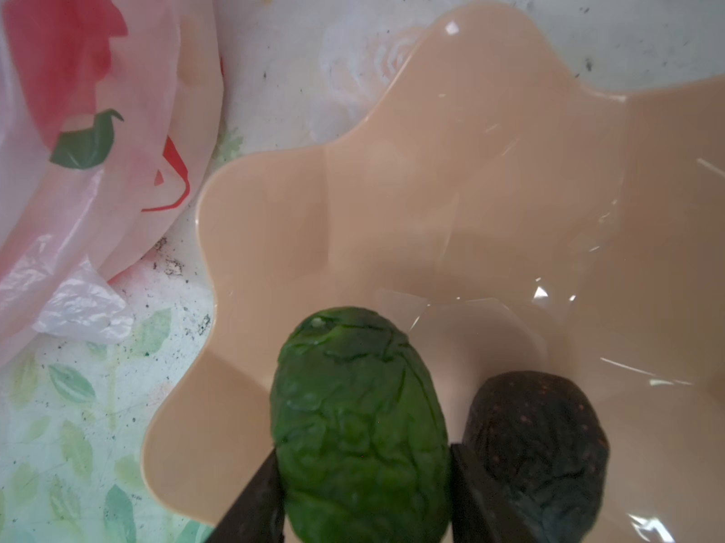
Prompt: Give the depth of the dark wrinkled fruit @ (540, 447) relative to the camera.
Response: 10.5 cm

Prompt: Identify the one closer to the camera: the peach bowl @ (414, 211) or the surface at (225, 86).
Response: the peach bowl @ (414, 211)

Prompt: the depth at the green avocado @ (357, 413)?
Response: 7.3 cm

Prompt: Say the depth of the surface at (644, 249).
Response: 12.1 cm

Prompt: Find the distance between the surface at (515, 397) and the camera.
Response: 11.6 cm

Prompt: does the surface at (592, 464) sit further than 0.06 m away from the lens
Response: yes

